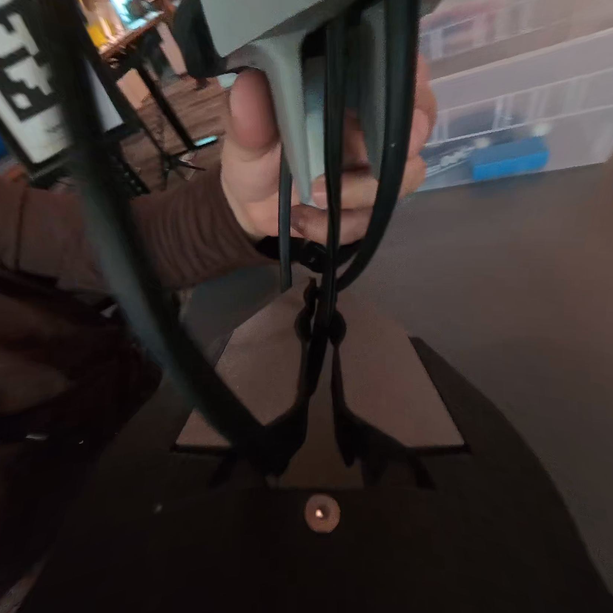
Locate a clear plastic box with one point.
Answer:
(543, 87)

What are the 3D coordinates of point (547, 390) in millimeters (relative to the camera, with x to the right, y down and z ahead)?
(142, 49, 168)

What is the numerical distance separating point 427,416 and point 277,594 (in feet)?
0.148

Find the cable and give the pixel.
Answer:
[397, 106]

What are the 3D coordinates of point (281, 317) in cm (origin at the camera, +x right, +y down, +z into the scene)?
(-0.8, 0.4, 10.5)

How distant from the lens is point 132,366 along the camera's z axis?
0.417 meters

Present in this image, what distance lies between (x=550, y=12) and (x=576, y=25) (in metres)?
0.031

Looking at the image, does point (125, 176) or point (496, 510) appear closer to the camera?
point (496, 510)

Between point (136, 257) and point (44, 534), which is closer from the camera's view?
point (136, 257)

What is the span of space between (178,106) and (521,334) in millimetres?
5070

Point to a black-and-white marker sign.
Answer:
(14, 80)

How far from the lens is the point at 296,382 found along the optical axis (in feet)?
0.260

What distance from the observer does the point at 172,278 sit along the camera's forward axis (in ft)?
1.070

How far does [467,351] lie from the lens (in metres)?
0.197

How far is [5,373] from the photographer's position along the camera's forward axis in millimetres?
298

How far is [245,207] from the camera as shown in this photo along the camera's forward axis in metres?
0.212

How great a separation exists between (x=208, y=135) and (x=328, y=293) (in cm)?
351.2

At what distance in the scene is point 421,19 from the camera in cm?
34.1

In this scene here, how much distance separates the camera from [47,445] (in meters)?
0.310

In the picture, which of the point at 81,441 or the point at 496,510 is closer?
the point at 496,510
